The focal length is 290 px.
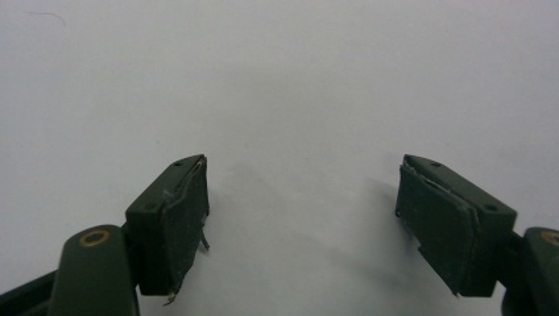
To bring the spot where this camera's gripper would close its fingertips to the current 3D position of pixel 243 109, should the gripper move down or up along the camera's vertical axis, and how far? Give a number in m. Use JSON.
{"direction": "up", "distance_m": 0.029}

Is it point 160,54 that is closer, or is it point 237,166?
point 237,166

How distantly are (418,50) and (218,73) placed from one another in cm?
10.9

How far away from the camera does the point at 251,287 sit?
0.330ft

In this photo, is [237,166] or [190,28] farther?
[190,28]

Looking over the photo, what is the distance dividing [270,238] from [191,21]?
0.131 metres

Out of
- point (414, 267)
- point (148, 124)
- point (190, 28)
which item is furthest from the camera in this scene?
point (190, 28)

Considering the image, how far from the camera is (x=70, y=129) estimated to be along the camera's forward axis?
12.8 cm

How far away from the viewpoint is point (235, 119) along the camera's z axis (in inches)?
5.26

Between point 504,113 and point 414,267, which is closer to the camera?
point 414,267

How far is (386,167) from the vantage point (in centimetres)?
12.4

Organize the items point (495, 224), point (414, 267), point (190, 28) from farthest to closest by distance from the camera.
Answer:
point (190, 28), point (414, 267), point (495, 224)

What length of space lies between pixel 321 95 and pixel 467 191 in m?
0.085

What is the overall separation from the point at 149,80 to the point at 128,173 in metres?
0.051

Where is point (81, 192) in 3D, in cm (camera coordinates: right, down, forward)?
(-8.0, 1.4, 11.5)

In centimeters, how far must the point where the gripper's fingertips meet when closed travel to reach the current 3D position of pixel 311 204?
1.4

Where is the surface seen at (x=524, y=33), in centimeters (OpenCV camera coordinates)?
(14.1, -7.2, 16.4)

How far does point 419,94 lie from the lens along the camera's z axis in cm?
14.2

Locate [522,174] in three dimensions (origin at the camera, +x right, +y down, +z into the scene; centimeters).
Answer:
(10.6, 0.7, 12.3)

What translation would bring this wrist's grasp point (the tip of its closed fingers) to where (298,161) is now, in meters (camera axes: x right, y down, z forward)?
(0.000, -0.005, 0.012)

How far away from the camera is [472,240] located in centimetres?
6.2

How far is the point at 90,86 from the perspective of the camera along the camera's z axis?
0.141m

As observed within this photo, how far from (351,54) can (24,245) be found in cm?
16.6

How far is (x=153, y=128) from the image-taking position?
0.130 metres

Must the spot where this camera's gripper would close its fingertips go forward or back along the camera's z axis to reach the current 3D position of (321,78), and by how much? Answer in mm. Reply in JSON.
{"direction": "forward", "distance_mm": 33}

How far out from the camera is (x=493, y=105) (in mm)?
140
